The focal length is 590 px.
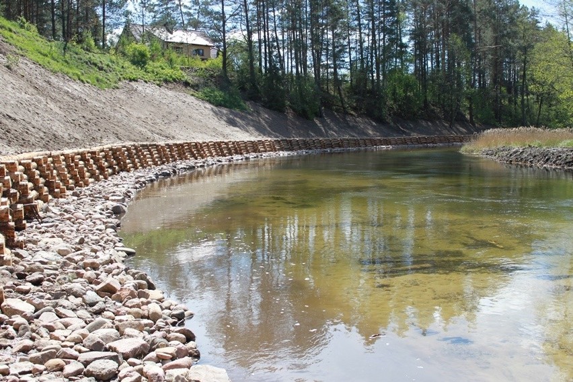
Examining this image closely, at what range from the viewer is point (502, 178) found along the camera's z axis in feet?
64.6

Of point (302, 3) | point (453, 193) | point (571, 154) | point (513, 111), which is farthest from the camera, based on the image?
point (513, 111)

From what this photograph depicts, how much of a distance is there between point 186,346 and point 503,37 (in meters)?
63.3

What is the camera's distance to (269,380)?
470 centimetres

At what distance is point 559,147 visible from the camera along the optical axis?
25922 mm

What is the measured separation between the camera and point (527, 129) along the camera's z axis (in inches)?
1271

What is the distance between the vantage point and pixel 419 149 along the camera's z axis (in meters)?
42.0

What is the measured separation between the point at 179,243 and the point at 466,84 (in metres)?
55.8

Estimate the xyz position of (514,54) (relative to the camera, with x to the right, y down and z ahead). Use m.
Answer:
(24.41, -14.63, 63.12)

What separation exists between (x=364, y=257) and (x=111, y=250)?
3.61 m

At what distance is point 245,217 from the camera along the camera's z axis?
39.5ft

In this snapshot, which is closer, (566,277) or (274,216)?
(566,277)

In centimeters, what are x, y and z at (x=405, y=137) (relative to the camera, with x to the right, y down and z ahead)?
(975, -437, 4822)

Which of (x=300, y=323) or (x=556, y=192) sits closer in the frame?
(x=300, y=323)

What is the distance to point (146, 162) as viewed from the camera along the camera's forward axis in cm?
2247

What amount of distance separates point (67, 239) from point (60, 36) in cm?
3953

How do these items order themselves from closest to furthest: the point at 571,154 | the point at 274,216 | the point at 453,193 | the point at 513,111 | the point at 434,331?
the point at 434,331 < the point at 274,216 < the point at 453,193 < the point at 571,154 < the point at 513,111

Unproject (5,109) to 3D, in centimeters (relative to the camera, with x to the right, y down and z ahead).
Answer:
(-909, -262, 1911)

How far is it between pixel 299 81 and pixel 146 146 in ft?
87.0

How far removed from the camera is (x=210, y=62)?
1944 inches

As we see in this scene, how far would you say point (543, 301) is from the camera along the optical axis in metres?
6.44

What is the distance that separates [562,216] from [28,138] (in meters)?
15.2

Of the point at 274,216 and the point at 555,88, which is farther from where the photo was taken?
the point at 555,88
